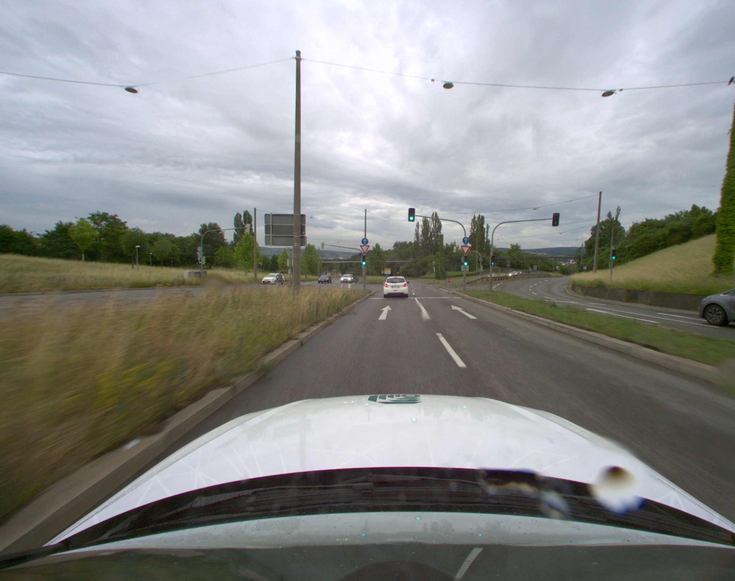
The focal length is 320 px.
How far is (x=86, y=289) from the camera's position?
22.7 meters

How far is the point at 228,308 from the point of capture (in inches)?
347

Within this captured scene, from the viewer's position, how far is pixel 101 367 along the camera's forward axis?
3.70 m

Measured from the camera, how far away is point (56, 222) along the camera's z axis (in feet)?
220

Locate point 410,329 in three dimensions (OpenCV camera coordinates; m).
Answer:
(1.24, 1.07, 8.92)

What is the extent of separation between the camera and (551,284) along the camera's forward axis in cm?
4425

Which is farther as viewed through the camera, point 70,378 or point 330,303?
point 330,303

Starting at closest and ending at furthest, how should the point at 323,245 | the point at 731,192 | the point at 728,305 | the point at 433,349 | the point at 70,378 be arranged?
the point at 70,378 < the point at 433,349 < the point at 728,305 < the point at 731,192 < the point at 323,245

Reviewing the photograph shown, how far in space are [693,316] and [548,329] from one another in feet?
34.8

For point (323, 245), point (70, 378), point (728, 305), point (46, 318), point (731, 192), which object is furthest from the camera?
point (323, 245)

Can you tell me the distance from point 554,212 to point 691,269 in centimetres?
906

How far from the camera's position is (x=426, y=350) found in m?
6.41

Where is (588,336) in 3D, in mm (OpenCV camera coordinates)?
(5050, 1027, 6926)

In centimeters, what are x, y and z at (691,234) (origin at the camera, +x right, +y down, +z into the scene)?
(4562, -775, 4106)

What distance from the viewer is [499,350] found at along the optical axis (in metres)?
6.34

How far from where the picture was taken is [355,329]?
9.29 m

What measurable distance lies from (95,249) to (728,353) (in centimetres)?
8891

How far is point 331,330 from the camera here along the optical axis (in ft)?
30.2

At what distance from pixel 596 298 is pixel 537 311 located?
671 inches

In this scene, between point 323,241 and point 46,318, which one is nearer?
point 46,318

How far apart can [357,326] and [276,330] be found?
3.19 meters

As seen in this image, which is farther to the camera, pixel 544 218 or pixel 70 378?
pixel 544 218

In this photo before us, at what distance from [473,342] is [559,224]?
22.0 metres
